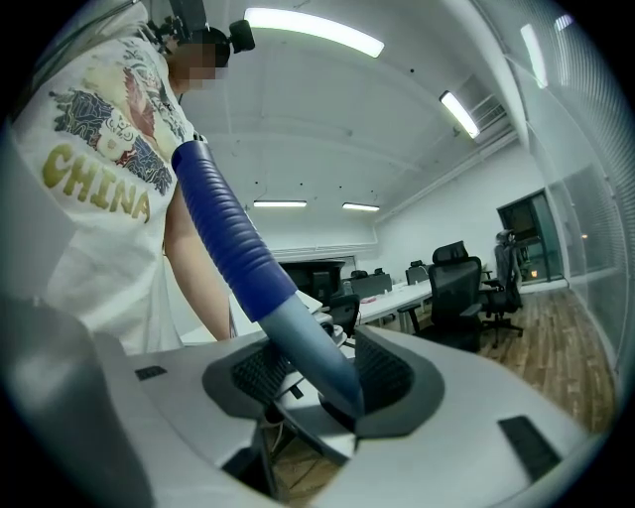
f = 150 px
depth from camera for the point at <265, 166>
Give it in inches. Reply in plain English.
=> Seen from the camera, the point at <265, 166> lies at a depth of 110 in.
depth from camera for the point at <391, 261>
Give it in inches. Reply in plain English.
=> Seen from the camera, the point at <391, 261> lies at a depth of 194 in.
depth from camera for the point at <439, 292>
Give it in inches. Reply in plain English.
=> Seen from the camera, the point at <439, 292> lies at a depth of 47 in.
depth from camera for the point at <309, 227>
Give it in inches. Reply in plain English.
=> Seen from the camera, the point at <309, 227> lies at a depth of 183 in.
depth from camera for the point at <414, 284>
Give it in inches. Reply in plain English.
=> Seen from the camera, the point at <414, 284> lies at a depth of 83 in.
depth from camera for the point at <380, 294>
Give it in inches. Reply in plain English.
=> Seen from the camera, the point at <380, 294> lies at a depth of 72 in.
